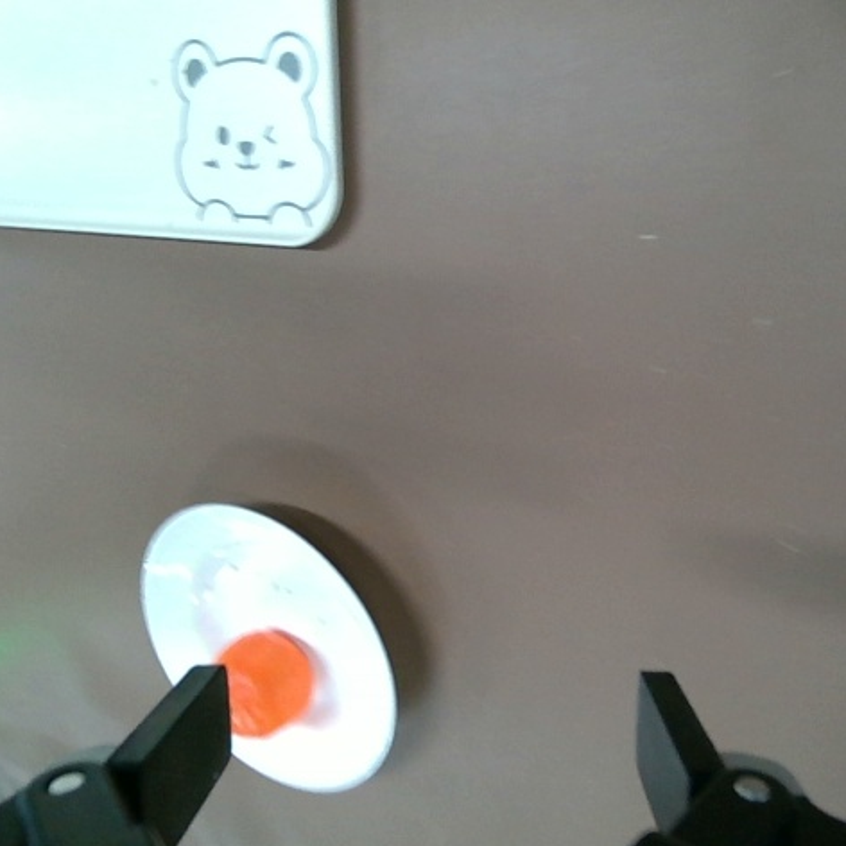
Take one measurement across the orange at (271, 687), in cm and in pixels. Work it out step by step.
Physical size ≈ 7.0 cm
Endpoints: (260, 632), (280, 730)
Apparent size = sqrt((280 - 260)^2 + (730 - 632)^2) = 100 px
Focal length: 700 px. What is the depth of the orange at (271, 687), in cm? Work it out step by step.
Depth = focal length * physical size / apparent size = 700 * 7.0 / 100 = 49.0 cm
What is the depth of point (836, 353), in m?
0.307
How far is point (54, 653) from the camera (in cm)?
68.9
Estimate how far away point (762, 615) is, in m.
0.358
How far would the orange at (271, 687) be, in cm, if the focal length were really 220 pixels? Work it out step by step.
Depth = focal length * physical size / apparent size = 220 * 7.0 / 100 = 15.4 cm
